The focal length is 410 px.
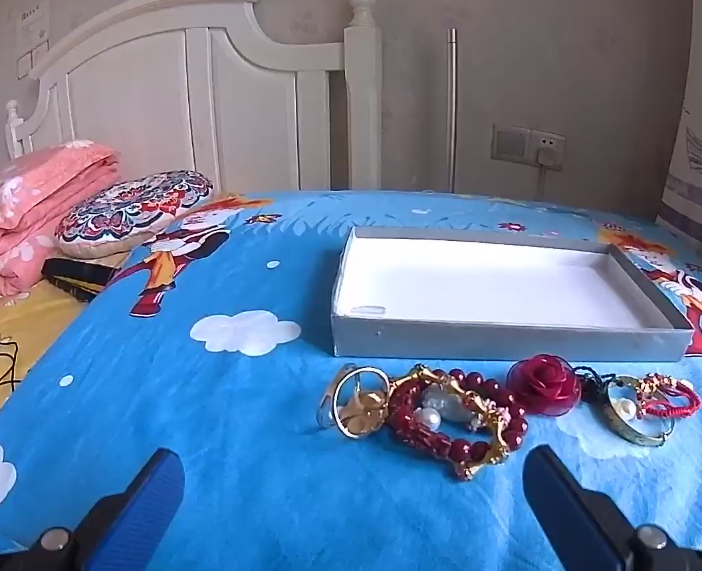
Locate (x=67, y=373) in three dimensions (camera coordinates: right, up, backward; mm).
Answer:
(-227, -63, -265)

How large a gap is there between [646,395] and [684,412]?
0.034 m

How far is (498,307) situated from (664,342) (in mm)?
146

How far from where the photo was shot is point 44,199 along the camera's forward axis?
2.817ft

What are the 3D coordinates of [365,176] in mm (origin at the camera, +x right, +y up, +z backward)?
(33, 260, -955)

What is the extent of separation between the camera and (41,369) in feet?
0.884

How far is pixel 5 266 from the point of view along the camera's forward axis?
763 millimetres

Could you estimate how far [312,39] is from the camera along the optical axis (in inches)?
35.17

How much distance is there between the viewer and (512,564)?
0.141m

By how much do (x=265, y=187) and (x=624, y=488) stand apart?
103.5 cm

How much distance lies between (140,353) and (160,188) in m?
0.611

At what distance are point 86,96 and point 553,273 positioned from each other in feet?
4.712

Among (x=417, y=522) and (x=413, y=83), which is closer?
(x=417, y=522)

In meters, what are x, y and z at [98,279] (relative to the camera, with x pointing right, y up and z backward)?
(-0.471, 0.024, -0.665)

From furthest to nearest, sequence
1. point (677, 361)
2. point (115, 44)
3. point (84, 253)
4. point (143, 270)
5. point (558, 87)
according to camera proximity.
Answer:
point (115, 44), point (558, 87), point (84, 253), point (143, 270), point (677, 361)

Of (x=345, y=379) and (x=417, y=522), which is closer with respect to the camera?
(x=417, y=522)

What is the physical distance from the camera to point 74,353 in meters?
0.288

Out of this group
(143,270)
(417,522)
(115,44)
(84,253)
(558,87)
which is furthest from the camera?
(115,44)

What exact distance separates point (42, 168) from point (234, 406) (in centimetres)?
107.3

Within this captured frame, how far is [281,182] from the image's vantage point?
3.409ft

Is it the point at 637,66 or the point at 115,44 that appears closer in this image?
the point at 637,66

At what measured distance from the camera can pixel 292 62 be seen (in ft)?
2.905

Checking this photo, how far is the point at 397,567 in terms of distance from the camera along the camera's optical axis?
14.6 centimetres
